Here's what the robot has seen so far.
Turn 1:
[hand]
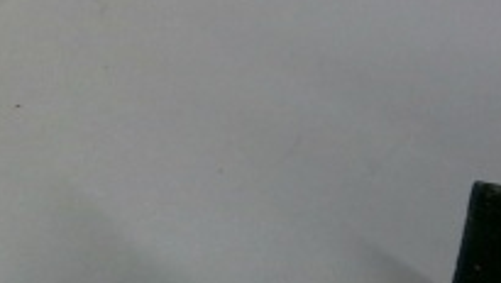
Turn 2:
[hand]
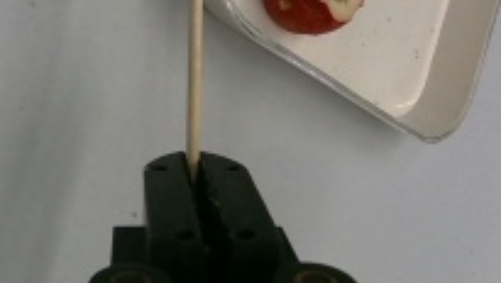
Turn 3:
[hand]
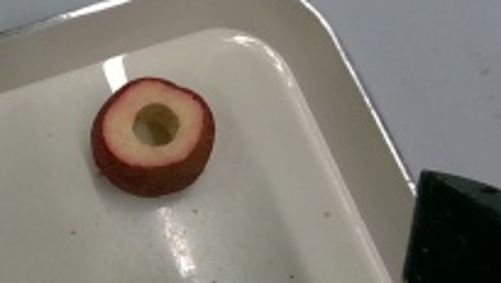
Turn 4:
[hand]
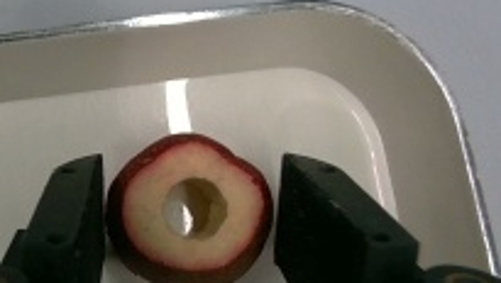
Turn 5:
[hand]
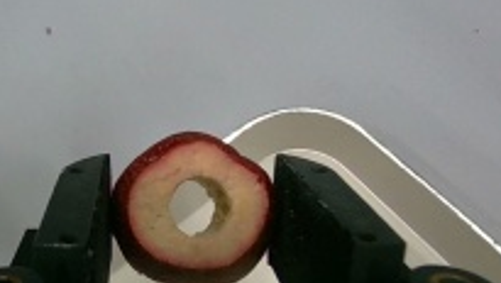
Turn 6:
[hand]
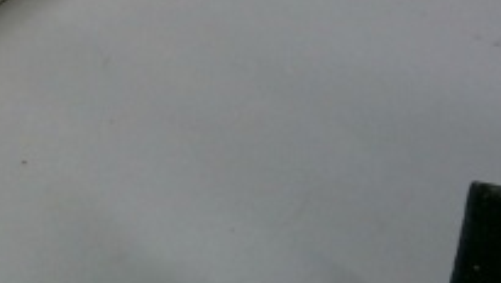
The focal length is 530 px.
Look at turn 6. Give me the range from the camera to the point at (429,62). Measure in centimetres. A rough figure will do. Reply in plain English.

About 17 centimetres.

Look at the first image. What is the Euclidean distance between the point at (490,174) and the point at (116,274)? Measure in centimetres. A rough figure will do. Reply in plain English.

About 9 centimetres, straight-line.

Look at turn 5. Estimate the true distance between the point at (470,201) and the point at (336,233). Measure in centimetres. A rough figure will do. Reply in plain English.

approx 13 centimetres

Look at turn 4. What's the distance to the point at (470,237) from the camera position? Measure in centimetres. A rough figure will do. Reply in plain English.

The point at (470,237) sits about 11 centimetres away.

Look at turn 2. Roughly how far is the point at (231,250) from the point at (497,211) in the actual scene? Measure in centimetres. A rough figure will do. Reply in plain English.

Estimated: 27 centimetres.

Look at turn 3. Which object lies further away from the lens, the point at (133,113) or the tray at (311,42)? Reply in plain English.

the tray at (311,42)

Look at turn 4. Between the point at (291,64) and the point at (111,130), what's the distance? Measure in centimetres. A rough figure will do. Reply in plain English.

4 centimetres

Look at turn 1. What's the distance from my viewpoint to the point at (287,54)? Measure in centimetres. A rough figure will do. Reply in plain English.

The point at (287,54) sits about 15 centimetres away.

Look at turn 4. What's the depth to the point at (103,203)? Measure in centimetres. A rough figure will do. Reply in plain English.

The point at (103,203) sits about 9 centimetres away.

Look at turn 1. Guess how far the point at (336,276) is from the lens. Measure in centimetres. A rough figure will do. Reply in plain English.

It's about 11 centimetres away.

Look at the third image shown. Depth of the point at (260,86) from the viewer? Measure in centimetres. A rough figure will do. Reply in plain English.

16 centimetres or so.

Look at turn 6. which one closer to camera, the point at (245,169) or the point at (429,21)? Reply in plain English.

The point at (245,169), I think.

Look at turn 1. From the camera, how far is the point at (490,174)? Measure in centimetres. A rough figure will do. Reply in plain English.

Approximately 13 centimetres.

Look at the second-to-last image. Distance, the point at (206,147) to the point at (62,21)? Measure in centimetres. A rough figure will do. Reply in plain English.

21 centimetres or so.

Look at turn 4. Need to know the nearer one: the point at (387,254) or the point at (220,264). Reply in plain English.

The point at (387,254), by the look of it.

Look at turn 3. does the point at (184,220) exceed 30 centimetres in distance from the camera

no

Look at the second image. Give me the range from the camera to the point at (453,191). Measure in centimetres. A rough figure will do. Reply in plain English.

28 centimetres, roughly.

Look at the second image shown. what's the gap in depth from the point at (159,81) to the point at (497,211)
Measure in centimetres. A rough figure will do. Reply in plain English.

It's 16 centimetres deeper.

